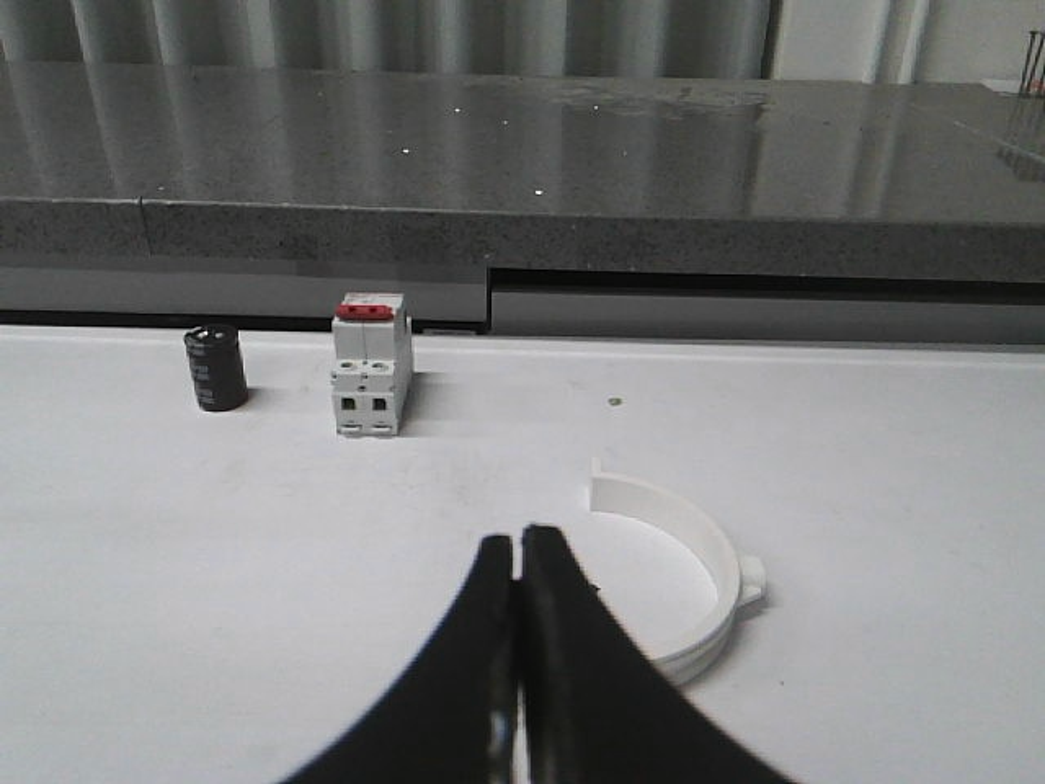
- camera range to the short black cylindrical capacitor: 46.9 centimeters
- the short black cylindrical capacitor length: 5.3 centimeters
